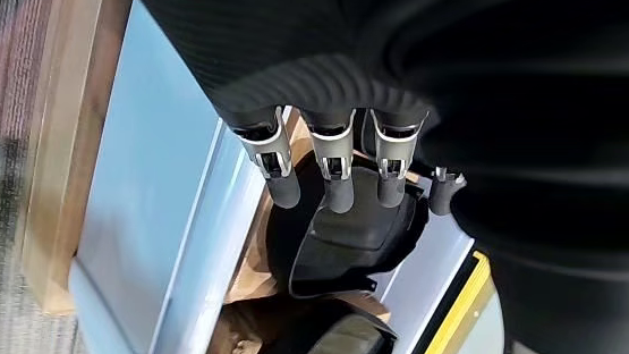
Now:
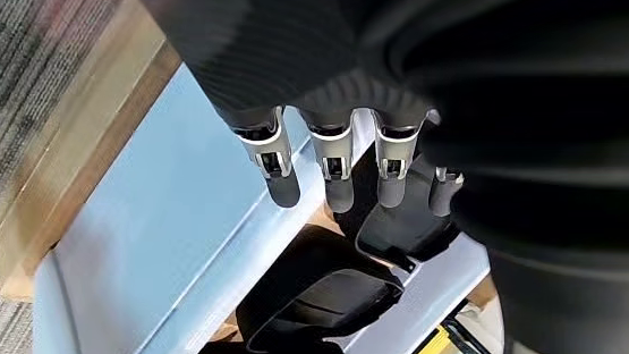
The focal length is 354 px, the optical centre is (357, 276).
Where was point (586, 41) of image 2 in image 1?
on the gripper
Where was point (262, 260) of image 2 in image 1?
[259, 169]
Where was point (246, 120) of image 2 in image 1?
on the gripper
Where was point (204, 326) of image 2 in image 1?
[223, 262]
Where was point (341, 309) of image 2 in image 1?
[375, 244]
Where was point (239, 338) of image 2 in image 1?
[276, 292]
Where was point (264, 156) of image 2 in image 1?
on the gripper
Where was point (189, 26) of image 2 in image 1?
on the gripper
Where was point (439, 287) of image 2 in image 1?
hidden
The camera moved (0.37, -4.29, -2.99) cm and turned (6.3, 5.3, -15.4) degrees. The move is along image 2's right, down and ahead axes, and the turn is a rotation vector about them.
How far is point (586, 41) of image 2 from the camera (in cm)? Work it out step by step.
In image 1: it moves with the camera, so can't triangulate
Depth by eye ≈ 4.1 cm
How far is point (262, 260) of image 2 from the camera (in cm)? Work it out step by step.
In image 1: (259, 169)
Lens distortion: small
Without the rotation = (259, 169) rotated by (-6.3, -5.3, 15.4) degrees = (254, 181)
Parallax in y = 181 - 260 = -79 px
Pixels from centre = 181 - 276 = -95 px
Depth = (focal length * move down - pixels from centre * move ahead) / parallax = (354 * (-4.29) - (-95) * (-2.99)) / (-79) = (-1518.66 - 284.05) / (-79) = -1802.71 / (-79) = 22.8 cm
